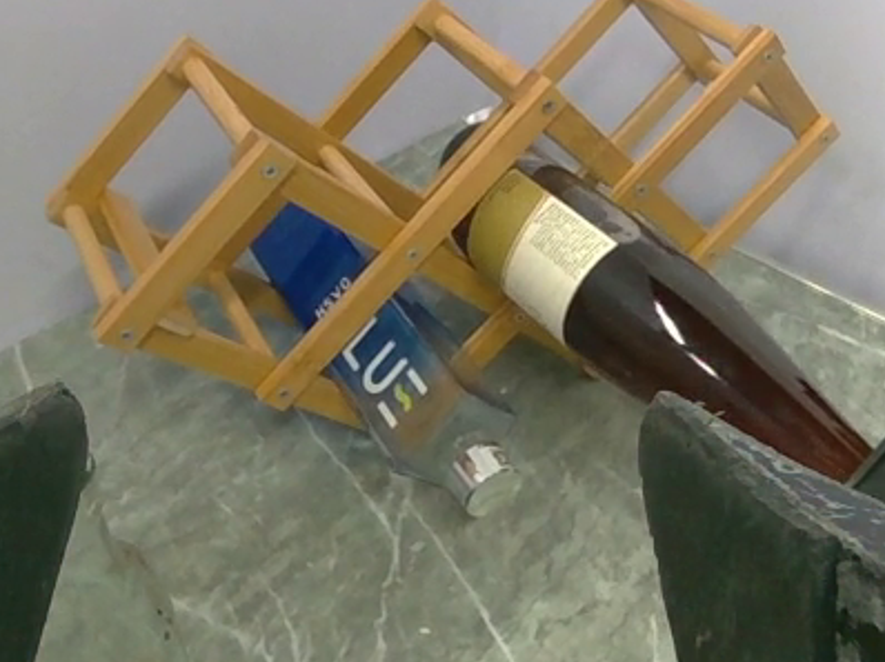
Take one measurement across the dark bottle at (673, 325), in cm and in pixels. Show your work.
Actual size ≈ 6.9 cm
Edges: (624, 390), (711, 277)
Size in pixels = √((711 − 624)² + (390 − 277)²) = 143 px
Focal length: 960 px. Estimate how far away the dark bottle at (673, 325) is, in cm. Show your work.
Depth = focal length × actual size / size in pixels = 960 × 6.9 / 143 = 46.3 cm
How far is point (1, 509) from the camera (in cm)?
11.7
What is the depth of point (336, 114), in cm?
59.0
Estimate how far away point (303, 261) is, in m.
0.628
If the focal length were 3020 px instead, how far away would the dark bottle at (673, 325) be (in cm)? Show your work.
Depth = focal length × actual size / size in pixels = 3020 × 6.9 / 143 = 145.7 cm
